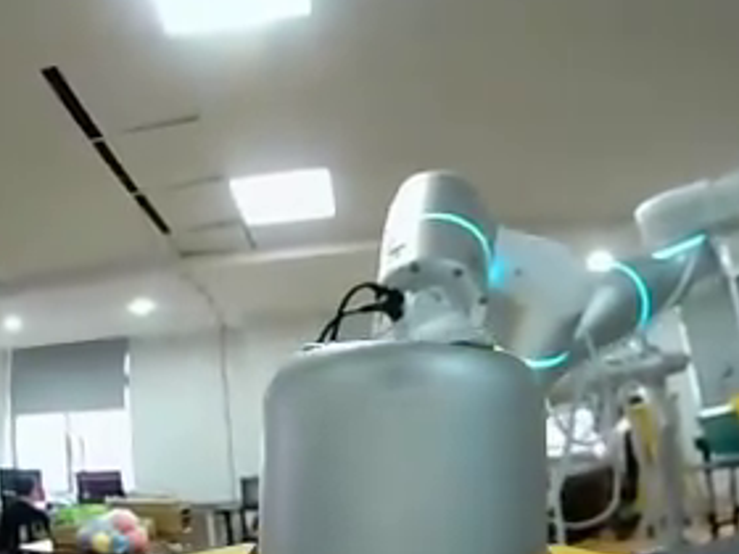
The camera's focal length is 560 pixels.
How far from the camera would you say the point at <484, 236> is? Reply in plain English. 1.7 feet from the camera.
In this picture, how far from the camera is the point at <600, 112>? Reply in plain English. It's 9.4 feet away.
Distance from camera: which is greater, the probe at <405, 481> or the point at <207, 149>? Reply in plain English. Looks like the point at <207, 149>.
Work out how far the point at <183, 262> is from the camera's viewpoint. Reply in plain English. Depth: 13.3 feet.
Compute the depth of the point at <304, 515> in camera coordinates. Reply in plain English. Close to 0.3 feet.
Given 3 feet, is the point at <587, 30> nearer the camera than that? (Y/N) N
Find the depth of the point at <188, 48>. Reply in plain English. It's roughly 7.0 feet from the lens.
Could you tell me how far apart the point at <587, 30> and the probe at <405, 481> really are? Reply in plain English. About 8.7 feet apart.
